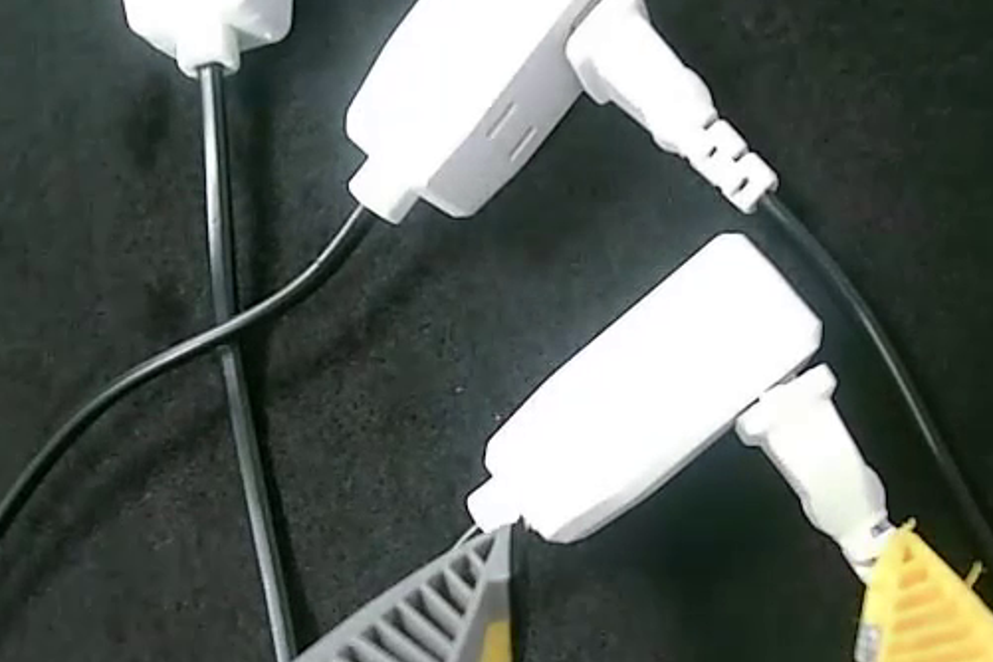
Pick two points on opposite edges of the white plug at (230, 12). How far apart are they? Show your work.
Real size: about 3.0 cm
Edge pixels: (125, 12), (290, 12)
Size in the image = 290 - 125 = 165 px
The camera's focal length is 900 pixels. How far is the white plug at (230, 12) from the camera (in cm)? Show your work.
Depth = focal length * real size / size in the image = 900 * 3.0 / 165 = 16.4 cm
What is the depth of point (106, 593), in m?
0.176
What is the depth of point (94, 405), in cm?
17.6
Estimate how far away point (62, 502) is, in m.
0.180
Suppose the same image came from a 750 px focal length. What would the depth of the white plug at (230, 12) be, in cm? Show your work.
Depth = focal length * real size / size in the image = 750 * 3.0 / 165 = 13.6 cm
